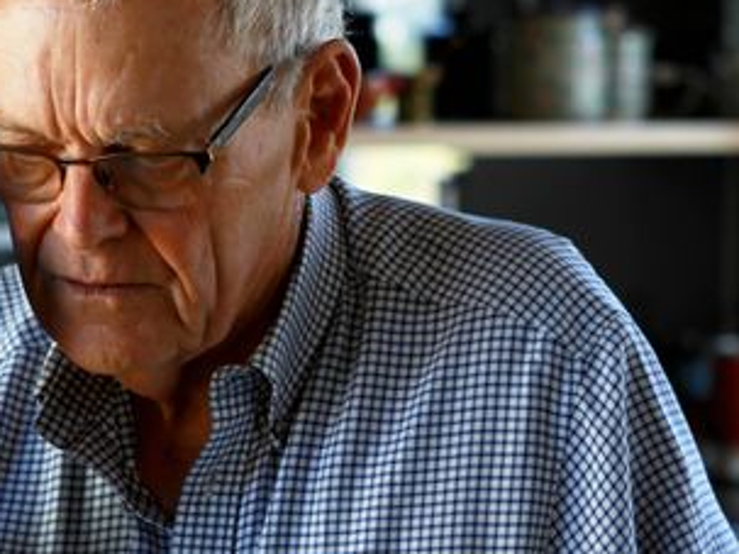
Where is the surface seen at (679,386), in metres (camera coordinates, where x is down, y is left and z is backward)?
(0.19, -0.52, -3.81)

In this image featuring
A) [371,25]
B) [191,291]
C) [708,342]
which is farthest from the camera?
[708,342]

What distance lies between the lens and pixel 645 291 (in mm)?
4021

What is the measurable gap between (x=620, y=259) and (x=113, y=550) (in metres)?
2.66

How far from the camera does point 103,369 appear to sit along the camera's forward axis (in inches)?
51.2

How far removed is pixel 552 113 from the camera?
350 cm

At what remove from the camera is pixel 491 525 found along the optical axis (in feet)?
4.39

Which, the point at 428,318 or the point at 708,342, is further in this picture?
the point at 708,342

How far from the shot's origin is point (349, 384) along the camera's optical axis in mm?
1390

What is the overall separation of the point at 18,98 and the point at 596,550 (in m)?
0.42

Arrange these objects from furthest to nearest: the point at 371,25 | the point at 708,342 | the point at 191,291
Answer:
1. the point at 708,342
2. the point at 371,25
3. the point at 191,291

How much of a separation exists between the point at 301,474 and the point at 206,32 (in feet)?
0.93

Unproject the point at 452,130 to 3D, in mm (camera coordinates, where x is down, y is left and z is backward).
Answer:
(-213, -121, -3293)

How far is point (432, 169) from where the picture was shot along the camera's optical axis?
338cm

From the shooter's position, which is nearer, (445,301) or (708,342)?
(445,301)

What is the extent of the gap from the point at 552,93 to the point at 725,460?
2.25 feet

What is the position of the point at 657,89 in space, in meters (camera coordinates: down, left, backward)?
(-0.32, -0.49, -3.83)

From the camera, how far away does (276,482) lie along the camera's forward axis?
1.36 metres

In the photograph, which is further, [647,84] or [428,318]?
[647,84]

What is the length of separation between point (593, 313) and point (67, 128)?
348 millimetres

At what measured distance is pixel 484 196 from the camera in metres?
3.75

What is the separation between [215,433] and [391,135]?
74.1 inches

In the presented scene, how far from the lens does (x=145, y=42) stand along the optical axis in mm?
1234
